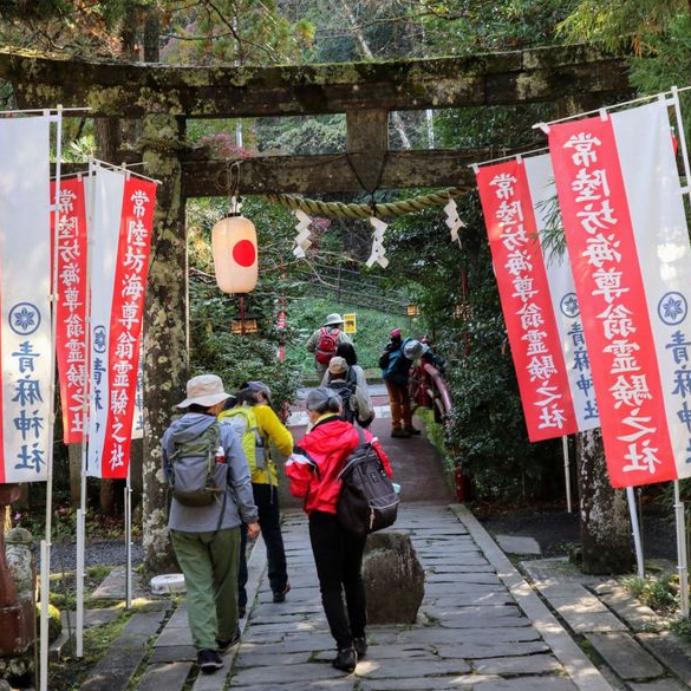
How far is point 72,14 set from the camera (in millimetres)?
12854

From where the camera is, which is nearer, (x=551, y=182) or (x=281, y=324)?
(x=551, y=182)

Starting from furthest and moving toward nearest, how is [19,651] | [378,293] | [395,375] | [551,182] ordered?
1. [378,293]
2. [395,375]
3. [551,182]
4. [19,651]

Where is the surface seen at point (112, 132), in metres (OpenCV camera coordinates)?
(-3.16, -2.89, 13.55)

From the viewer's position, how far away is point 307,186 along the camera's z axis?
9.89 meters

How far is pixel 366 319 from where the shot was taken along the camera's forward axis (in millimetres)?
35505

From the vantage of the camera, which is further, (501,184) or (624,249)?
(501,184)

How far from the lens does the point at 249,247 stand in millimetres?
10141

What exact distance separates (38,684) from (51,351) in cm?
223

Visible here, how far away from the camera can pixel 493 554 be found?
1072cm

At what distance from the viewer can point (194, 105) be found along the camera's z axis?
981cm

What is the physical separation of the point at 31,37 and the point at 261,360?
575 cm

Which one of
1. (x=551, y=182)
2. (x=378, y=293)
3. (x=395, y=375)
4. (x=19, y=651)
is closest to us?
(x=19, y=651)

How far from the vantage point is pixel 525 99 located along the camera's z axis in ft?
32.2

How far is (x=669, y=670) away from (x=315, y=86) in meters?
6.17

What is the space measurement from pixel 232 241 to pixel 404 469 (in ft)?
23.4

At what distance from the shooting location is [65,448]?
15436 mm

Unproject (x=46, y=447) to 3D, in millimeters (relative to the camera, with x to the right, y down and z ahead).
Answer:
(-1734, 589, 5786)

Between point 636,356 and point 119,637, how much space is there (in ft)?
14.8

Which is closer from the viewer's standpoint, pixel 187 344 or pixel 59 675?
pixel 59 675

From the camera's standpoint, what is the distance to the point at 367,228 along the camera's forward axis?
3645 cm

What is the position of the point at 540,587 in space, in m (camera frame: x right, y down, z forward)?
(1.77, 2.20, 9.08)

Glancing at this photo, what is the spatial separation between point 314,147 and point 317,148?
12cm
